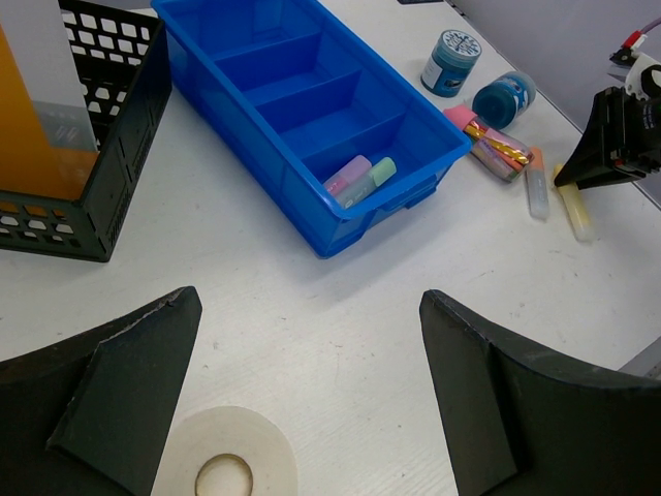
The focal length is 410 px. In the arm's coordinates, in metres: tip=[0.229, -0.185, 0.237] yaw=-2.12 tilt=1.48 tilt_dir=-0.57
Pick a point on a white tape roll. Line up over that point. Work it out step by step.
White tape roll: at (222, 478)
Going straight down, the gripper lands at: (252, 418)
Offset right in the image ≈ -0.018 m
Offset up in the image ≈ -0.043 m
Image right, in the arm's axes = (cos(yaw), sin(yaw)) = (cos(-2.12), sin(-2.12)) = (-0.522, -0.853)
Image up, in the arm's axes = (-sin(yaw), cos(yaw)) = (0.853, -0.522)
Move = offset right * image right + offset up * image up = -0.018 * (-0.522, -0.853) + (-0.043) * (0.853, -0.522) = (-0.027, 0.038) m
New position = tip + move = (0.229, -0.185) + (-0.027, 0.038) = (0.202, -0.147) m
Distance to move = sqrt((-0.027)^2 + 0.038^2) = 0.047 m
Lined up before the move (within 0.02 m)? 0.047 >= 0.02, so no
